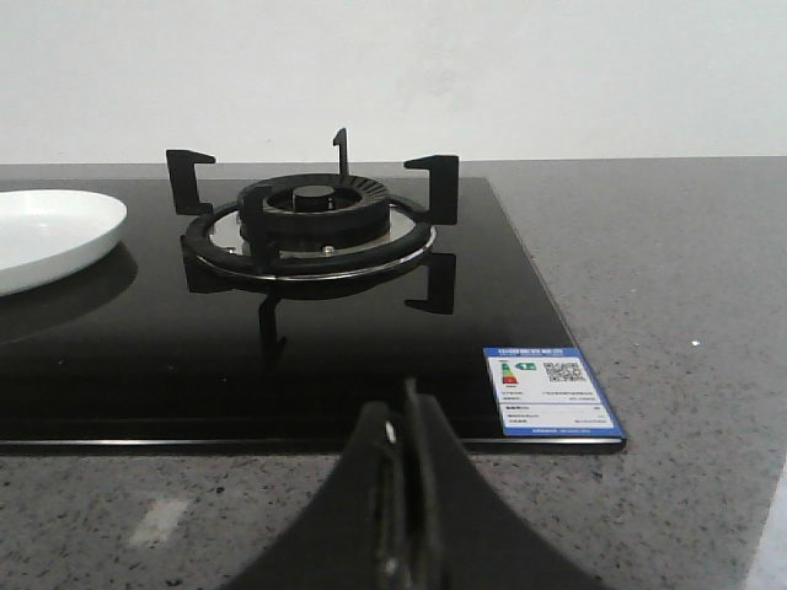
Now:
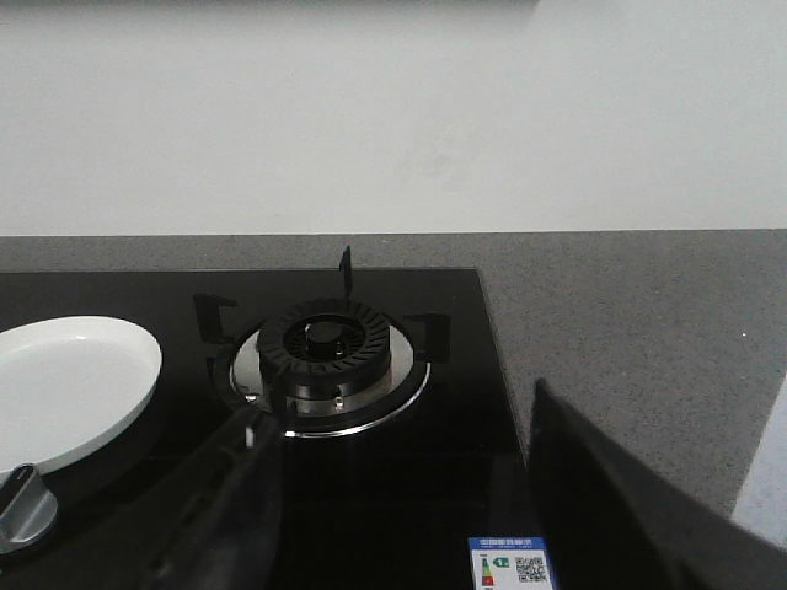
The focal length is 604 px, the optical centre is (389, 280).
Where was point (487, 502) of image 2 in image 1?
[506, 324]
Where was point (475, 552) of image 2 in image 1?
[492, 358]
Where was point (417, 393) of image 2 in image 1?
[420, 251]
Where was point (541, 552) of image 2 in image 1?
[576, 359]
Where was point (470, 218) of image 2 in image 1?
[477, 144]
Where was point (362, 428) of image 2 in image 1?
[354, 273]
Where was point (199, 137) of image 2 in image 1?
[188, 47]
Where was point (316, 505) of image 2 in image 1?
[297, 327]
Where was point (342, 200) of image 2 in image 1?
[339, 123]
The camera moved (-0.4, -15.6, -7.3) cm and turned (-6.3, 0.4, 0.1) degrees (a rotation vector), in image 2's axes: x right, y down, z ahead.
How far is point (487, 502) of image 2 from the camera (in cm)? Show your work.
In image 1: (506, 324)
Lens distortion: small
With the camera's turn undone = (506, 324) rotated by (6.3, -0.4, -0.1) degrees = (501, 257)
Disparity in y = 257 - 502 = -245 px
Pixels from centre = 257 - 280 = -23 px
Depth = (focal length · move down - pixels from centre · move ahead) / disparity = (604 · (-15.6) - (-23) · (-7.3)) / (-245) = (-9422.4 - 167.9) / (-245) = -9590.3 / (-245) = 39.1 cm
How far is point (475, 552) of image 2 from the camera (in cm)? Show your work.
In image 1: (492, 358)
Lens distortion: small
With the camera's turn undone = (492, 358) rotated by (6.3, -0.4, -0.1) degrees = (487, 291)
Disparity in y = 291 - 552 = -261 px
Pixels from centre = 291 - 280 = 11 px
Depth = (focal length · move down - pixels from centre · move ahead) / disparity = (604 · (-15.6) - 11 · (-7.3)) / (-261) = (-9422.4 - (-80.3)) / (-261) = -9342.1 / (-261) = 35.8 cm
